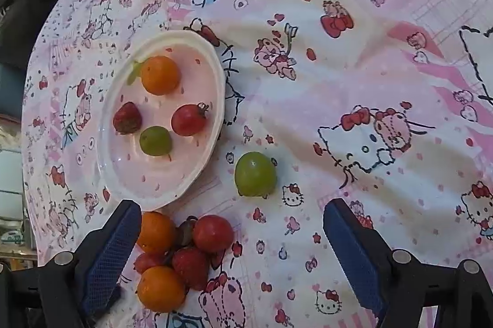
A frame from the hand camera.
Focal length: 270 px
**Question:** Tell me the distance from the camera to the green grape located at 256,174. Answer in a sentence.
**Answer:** Relative to the camera, the green grape located at 256,174 sits at a depth of 0.19 m.

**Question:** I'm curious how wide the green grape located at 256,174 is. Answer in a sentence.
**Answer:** The green grape located at 256,174 has a width of 0.03 m.

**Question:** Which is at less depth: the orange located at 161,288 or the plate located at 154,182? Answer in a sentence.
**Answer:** Of the orange located at 161,288 and the plate located at 154,182, the lower depth value goes to the orange.

